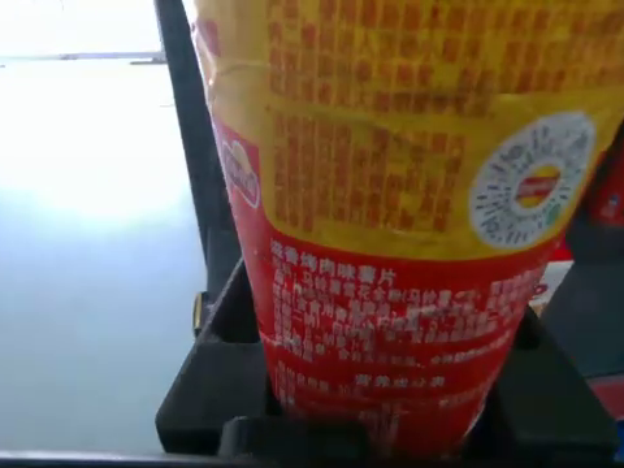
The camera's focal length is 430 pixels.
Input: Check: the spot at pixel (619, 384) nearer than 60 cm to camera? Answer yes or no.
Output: yes
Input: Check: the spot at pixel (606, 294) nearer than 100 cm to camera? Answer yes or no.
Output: yes
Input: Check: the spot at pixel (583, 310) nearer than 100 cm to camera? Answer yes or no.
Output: yes
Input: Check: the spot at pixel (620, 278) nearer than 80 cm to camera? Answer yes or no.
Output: yes
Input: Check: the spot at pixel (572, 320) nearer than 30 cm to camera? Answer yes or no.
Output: no
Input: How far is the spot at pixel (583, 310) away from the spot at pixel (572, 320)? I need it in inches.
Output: 1.0
